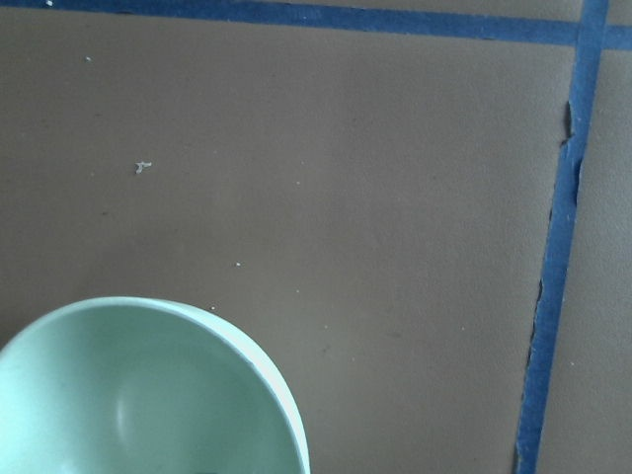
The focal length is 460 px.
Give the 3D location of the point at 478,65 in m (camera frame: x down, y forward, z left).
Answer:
(-0.073, 0.195, -0.069)

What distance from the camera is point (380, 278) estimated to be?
0.670 ft

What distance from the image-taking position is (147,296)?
221 millimetres

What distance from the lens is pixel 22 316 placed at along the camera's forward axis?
0.230 meters

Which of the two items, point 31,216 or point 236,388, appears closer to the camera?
point 236,388

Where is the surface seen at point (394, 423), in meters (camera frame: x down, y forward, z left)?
(0.084, 0.205, -0.035)

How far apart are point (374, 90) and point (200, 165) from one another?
87 mm

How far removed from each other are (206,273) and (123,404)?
6.9 centimetres

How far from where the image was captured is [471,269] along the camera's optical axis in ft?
0.652

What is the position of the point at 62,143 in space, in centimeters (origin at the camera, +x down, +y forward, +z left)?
(-4.5, 22.3, 12.5)

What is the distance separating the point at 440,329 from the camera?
20.1 centimetres

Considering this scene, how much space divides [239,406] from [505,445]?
11.7 centimetres

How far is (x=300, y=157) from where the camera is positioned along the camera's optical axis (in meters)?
0.207

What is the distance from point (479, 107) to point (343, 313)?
0.354 ft

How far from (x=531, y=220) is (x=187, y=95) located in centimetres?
16.4

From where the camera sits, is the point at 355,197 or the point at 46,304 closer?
the point at 355,197

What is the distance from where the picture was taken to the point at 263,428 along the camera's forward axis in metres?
0.194

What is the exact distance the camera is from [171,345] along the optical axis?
0.199 metres

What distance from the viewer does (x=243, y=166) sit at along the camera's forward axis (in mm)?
211

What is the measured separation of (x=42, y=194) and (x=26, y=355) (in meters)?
0.089
